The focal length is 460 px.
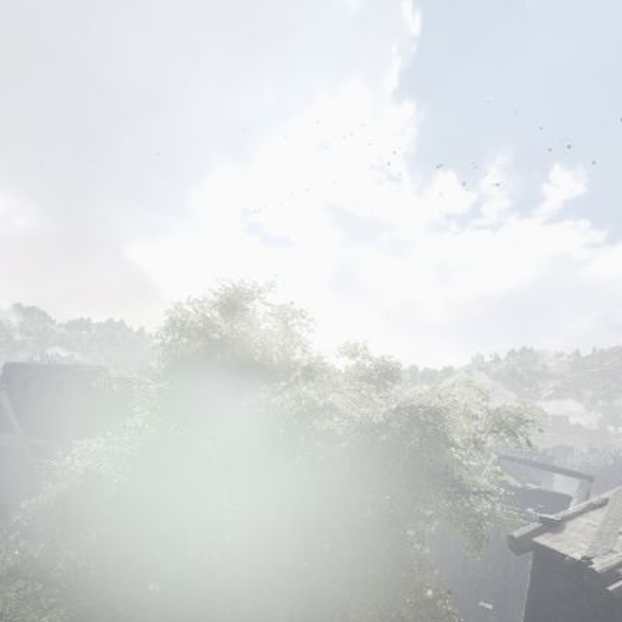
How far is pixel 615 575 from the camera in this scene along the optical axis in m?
9.51

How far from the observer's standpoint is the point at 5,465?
22757 mm

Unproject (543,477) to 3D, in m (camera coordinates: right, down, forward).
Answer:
(26.63, 19.97, 55.61)

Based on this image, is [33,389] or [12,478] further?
[33,389]

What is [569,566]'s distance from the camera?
412 inches

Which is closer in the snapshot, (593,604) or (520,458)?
(593,604)

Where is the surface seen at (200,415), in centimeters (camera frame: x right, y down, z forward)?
(-223, 214, 880)

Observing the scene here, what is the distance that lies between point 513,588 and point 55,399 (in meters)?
28.7

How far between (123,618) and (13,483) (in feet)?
72.2

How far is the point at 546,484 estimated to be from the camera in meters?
55.2

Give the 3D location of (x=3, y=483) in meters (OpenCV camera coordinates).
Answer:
(-17.05, 9.60, 22.54)

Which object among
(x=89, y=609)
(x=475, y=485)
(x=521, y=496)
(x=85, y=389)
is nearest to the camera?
(x=89, y=609)

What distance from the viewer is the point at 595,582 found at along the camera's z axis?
9658 millimetres

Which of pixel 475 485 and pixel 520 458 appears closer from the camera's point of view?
pixel 475 485

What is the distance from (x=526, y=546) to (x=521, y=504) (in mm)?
21102

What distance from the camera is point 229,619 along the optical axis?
7.11 metres

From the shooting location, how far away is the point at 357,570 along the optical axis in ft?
27.1

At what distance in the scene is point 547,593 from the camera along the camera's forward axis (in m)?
11.6

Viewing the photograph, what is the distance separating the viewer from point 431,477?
799cm

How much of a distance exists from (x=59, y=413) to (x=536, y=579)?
2689 cm

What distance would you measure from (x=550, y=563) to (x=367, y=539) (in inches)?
235

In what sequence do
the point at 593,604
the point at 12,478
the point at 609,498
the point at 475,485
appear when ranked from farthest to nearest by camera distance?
1. the point at 12,478
2. the point at 609,498
3. the point at 593,604
4. the point at 475,485

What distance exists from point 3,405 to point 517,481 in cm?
4294
